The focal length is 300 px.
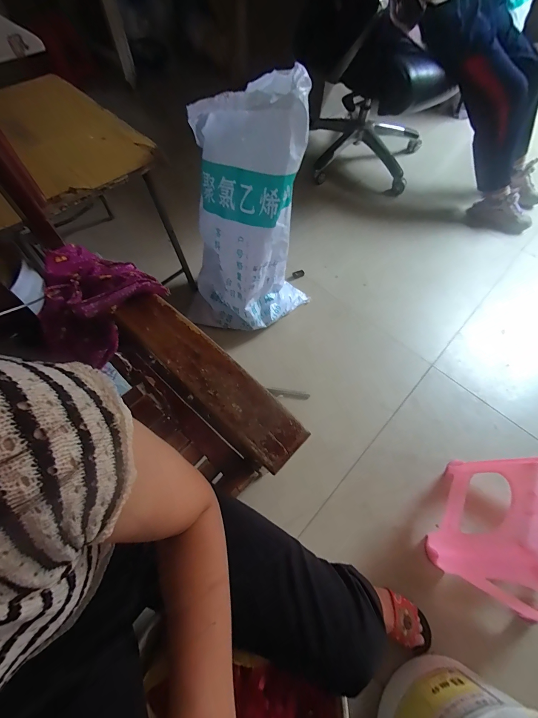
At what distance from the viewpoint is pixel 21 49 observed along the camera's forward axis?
48.0cm

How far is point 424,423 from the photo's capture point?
0.955 m

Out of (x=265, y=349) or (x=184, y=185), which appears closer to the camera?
(x=265, y=349)

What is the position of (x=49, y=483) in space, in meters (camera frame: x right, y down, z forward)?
(-0.096, 0.054, 0.132)

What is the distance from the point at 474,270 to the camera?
1281mm

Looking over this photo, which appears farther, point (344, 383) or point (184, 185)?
point (184, 185)

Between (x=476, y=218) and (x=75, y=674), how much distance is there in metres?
1.937

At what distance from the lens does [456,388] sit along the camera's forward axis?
100.7cm

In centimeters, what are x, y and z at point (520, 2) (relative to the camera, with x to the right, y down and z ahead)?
(121.0, -171.1, 146.1)

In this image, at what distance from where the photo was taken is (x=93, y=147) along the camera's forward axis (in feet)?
2.515

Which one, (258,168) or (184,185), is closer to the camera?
(258,168)

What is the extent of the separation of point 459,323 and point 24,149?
1426 mm

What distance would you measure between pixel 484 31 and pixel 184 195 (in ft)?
4.413

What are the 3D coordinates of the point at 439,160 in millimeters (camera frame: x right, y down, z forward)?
(895, -1042, 1596)

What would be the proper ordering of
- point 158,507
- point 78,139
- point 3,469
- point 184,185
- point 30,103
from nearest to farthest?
point 3,469, point 158,507, point 78,139, point 30,103, point 184,185

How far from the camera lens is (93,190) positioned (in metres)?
0.675

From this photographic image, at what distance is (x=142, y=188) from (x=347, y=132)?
0.986 m

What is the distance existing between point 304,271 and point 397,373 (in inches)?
20.96

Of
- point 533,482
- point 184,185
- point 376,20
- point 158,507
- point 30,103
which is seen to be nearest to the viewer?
point 158,507

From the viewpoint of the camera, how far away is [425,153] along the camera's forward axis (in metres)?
1.629

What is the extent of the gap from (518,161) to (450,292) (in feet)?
2.428

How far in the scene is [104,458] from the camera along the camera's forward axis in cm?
15.8

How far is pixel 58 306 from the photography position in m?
0.543
